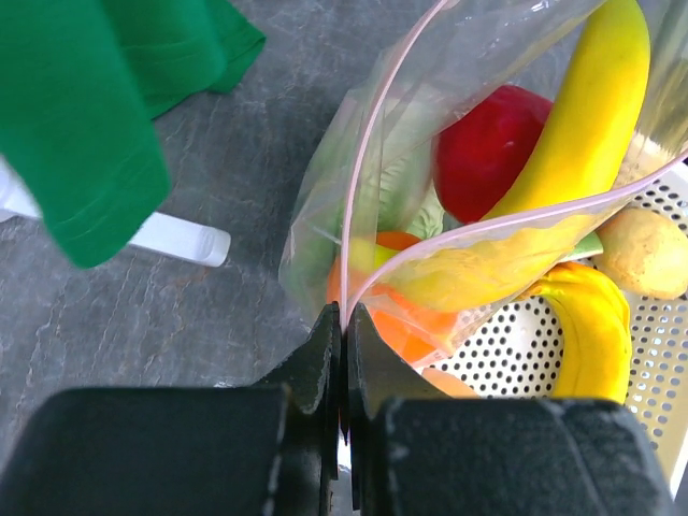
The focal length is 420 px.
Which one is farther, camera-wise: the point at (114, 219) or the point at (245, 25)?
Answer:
The point at (245, 25)
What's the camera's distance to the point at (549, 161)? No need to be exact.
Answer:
17 centimeters
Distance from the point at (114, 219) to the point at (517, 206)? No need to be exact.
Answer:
14 centimeters
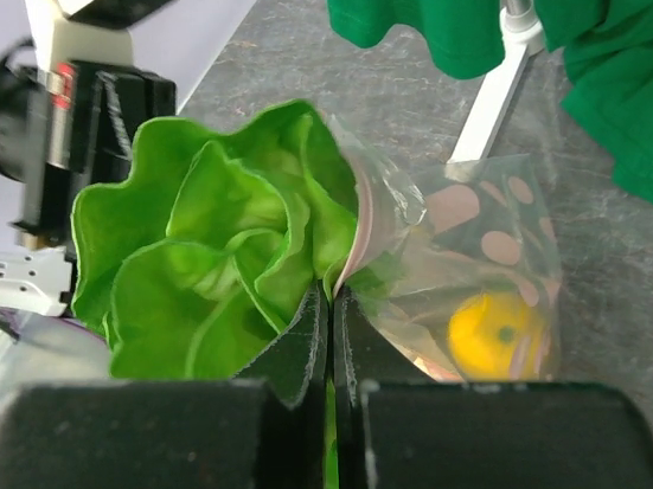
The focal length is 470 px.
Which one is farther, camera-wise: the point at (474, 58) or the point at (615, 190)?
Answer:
The point at (615, 190)
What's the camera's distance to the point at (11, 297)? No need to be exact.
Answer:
49 centimeters
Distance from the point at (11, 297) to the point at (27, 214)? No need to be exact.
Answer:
33 centimeters
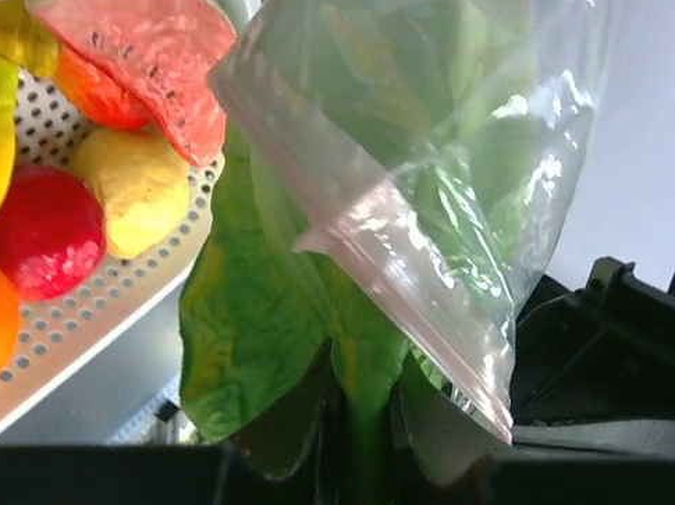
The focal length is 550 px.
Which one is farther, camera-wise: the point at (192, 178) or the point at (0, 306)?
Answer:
The point at (192, 178)
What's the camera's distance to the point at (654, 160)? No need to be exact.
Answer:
62 centimeters
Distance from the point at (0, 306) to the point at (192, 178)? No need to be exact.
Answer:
17 centimeters
